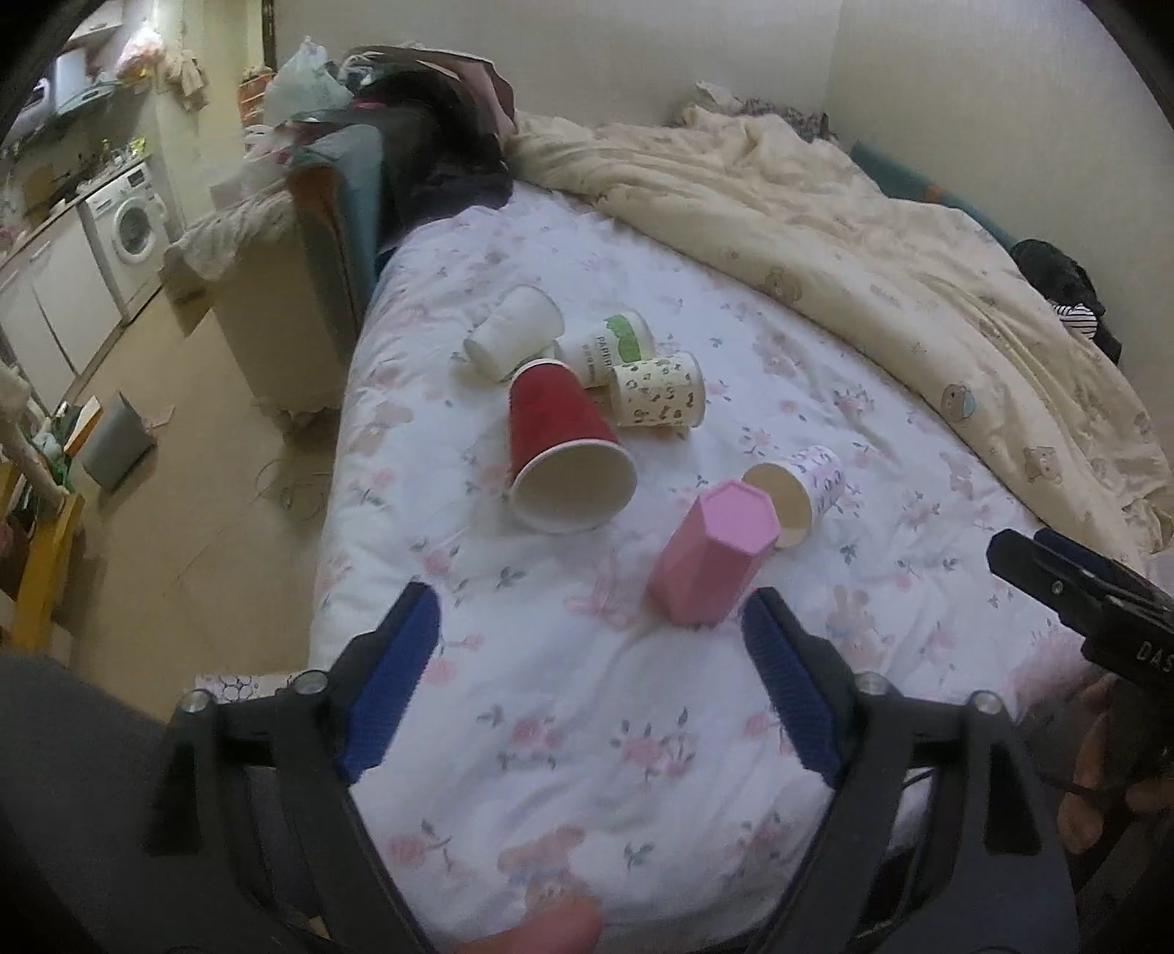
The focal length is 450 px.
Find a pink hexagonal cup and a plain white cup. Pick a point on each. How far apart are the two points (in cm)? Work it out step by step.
Pink hexagonal cup: at (727, 534), depth ≈ 23.9 cm
Plain white cup: at (527, 319), depth ≈ 40.3 cm
Gap across the image ≈ 22.1 cm
Depth gap = 40.3 − 23.9 = 16.4 cm
Distance = √(gap across the image² + depth gap²) = √(22.1² + 16.4²) = 27.5 cm
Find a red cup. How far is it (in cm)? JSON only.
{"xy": [572, 475], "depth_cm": 30.4}
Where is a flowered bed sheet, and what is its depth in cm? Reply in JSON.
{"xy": [580, 743], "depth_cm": 23.6}
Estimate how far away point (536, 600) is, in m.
0.295
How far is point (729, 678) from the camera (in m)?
0.272
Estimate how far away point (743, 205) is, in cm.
65.0
